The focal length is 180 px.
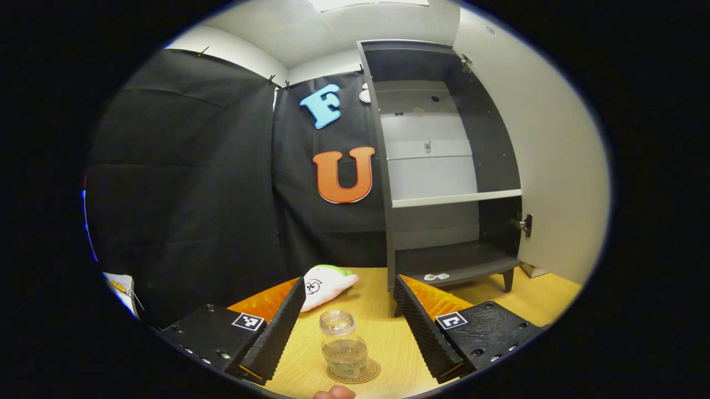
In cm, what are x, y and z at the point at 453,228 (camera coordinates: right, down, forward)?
(34.7, 11.0, 53.7)

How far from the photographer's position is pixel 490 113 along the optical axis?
1.088 ft

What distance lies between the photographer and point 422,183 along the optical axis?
577 mm

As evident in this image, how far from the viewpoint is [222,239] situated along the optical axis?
0.61 m

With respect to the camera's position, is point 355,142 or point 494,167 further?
point 355,142

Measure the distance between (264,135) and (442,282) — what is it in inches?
40.56

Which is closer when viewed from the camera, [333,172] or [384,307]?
[384,307]

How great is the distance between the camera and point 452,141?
1.808 ft

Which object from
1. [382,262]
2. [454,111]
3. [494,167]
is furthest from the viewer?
[382,262]

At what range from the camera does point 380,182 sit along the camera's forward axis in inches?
29.23

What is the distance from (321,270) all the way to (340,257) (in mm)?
328

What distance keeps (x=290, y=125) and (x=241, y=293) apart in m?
1.04

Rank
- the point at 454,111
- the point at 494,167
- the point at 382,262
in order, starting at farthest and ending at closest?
1. the point at 382,262
2. the point at 454,111
3. the point at 494,167

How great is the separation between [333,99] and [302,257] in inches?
40.02

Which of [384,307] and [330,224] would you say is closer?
[384,307]

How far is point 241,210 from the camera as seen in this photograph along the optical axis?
698 millimetres

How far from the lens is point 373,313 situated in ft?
1.33

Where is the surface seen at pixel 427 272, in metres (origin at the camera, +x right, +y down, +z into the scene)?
(0.178, 0.198, 0.364)

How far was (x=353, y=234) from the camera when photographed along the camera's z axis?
786mm

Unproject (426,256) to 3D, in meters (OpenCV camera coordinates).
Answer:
(0.218, 0.193, 0.473)

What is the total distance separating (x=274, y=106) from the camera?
2.909 ft

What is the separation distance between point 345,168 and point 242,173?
0.50 meters

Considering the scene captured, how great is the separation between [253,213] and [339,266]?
50.8 cm
